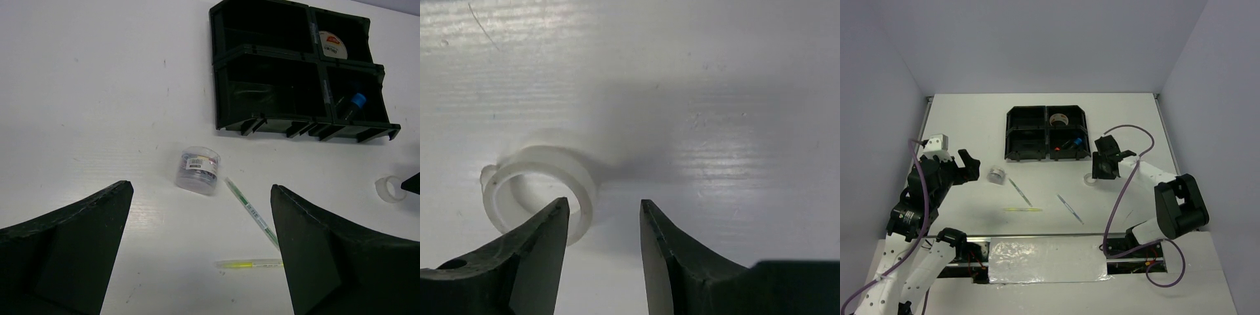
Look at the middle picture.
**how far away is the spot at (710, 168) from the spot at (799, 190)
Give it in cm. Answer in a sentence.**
The actual distance between the spot at (799, 190) and the spot at (710, 168) is close to 4.6 cm.

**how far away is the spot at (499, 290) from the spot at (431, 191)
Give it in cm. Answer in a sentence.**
The actual distance between the spot at (431, 191) and the spot at (499, 290) is close to 13.6 cm.

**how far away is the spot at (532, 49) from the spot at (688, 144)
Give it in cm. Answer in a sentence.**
The actual distance between the spot at (688, 144) and the spot at (532, 49) is close to 8.3 cm.

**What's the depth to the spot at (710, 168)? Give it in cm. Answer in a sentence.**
In camera coordinates, the spot at (710, 168) has a depth of 16.1 cm.

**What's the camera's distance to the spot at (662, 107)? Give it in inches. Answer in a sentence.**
Measured from the camera, the spot at (662, 107) is 5.9 in away.

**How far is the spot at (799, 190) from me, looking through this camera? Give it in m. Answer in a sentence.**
From the viewpoint of this photo, the spot at (799, 190) is 0.164 m away.

